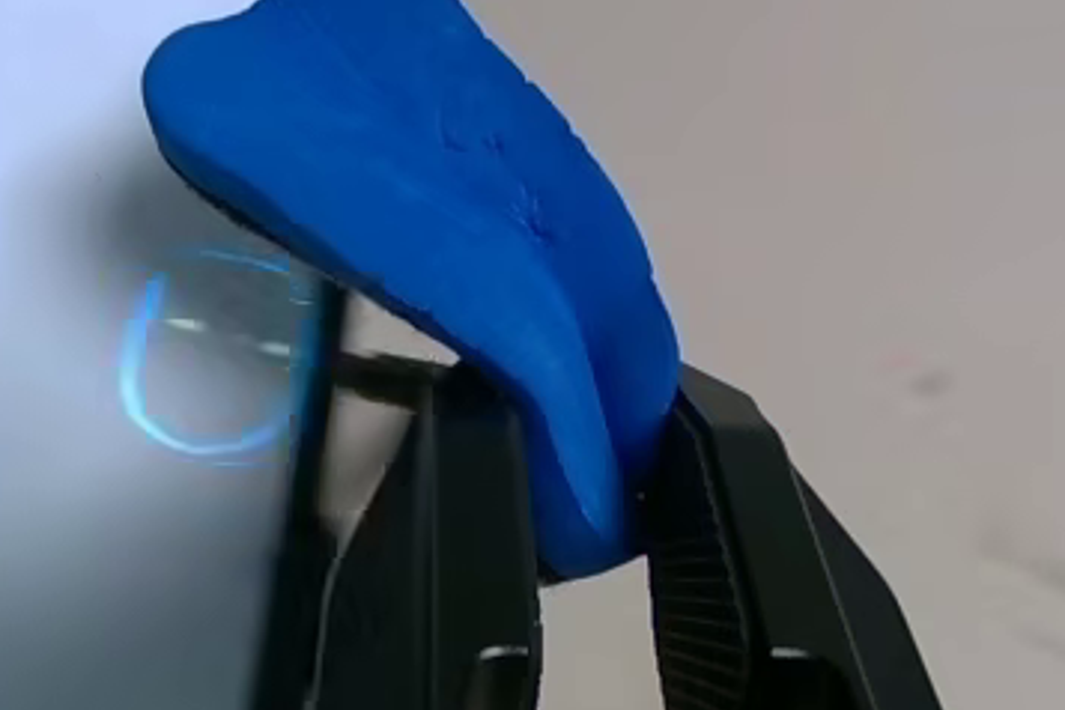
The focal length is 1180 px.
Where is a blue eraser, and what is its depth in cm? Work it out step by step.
Pixel: (347, 111)
Edge pixels: (252, 9), (658, 438)
Span in the image = √((658 - 252)² + (438 - 9)²) = 591 px
True span ≈ 6.0 cm
Depth = focal length × true span / span in the image = 1180 × 6.0 / 591 = 12.0 cm
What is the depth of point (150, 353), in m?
0.224
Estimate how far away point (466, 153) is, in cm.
11.9
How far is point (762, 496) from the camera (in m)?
0.105
